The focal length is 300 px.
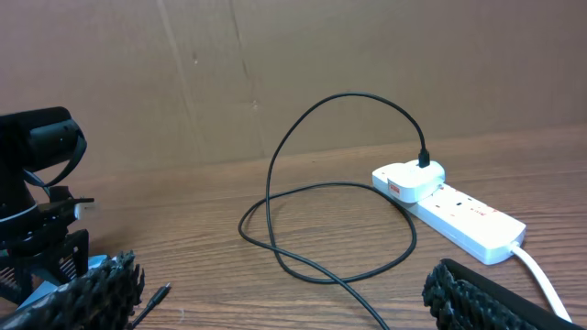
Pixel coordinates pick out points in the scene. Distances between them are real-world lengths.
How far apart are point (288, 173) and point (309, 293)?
0.945 feet

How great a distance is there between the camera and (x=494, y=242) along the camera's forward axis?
0.30m

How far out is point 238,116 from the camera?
2.099ft

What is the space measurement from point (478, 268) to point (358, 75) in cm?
39.3

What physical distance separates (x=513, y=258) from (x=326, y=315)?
0.656 ft

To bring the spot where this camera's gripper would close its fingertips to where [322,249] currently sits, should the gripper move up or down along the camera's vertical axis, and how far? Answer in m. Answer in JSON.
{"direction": "down", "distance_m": 0.071}

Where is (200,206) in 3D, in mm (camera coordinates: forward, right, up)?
(517, -157, -75)

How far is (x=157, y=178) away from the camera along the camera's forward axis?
0.67 metres

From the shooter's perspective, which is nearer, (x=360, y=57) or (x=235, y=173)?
(x=360, y=57)

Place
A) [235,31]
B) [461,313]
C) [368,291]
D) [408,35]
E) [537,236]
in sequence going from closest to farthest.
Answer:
1. [461,313]
2. [368,291]
3. [537,236]
4. [408,35]
5. [235,31]

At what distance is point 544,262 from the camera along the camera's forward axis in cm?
29.2

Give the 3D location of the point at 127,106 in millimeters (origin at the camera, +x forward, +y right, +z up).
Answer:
(664, -367, 128)

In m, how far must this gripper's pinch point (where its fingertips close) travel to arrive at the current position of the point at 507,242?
0.30

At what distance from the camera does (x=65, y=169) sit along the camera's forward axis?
369 millimetres

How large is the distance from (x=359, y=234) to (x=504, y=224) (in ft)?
0.52

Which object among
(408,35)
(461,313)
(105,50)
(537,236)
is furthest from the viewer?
(105,50)

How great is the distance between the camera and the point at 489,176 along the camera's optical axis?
44.4 cm

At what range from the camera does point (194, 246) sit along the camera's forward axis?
1.378 ft

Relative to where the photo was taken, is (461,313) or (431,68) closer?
(461,313)

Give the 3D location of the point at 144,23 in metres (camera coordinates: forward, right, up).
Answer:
(0.585, -0.289, 0.278)

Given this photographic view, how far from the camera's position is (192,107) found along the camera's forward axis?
0.65m

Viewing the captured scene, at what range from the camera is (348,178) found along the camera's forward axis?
1.694ft

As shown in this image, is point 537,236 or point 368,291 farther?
point 537,236

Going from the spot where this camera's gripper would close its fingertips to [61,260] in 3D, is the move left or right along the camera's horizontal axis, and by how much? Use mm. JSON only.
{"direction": "left", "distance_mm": 270}

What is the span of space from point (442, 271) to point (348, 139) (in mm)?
547

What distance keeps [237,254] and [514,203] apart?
1.189ft

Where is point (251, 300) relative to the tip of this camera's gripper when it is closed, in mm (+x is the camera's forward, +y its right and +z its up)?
(222, -41, -111)
